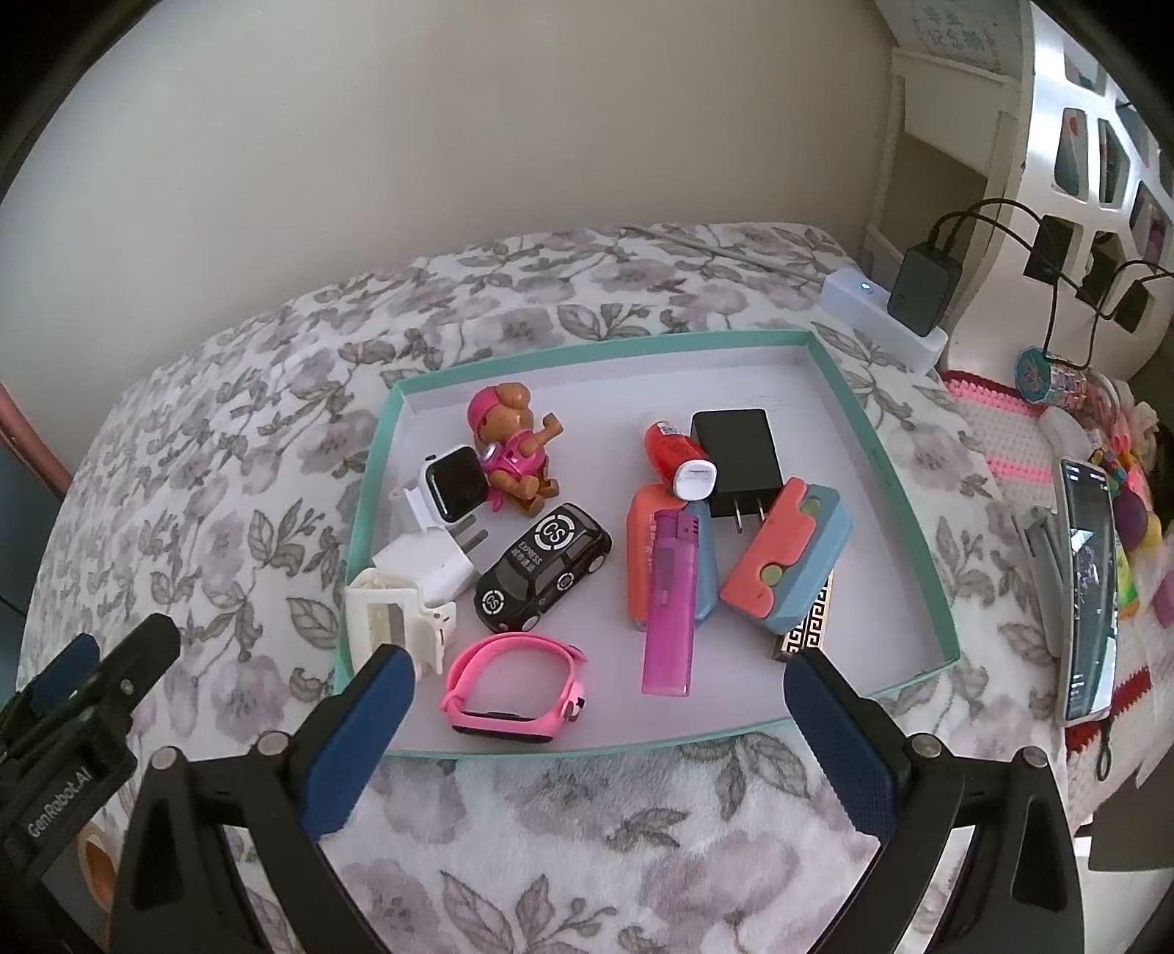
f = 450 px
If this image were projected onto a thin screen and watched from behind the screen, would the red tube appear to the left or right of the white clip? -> Left
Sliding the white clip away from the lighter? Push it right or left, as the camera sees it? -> Left
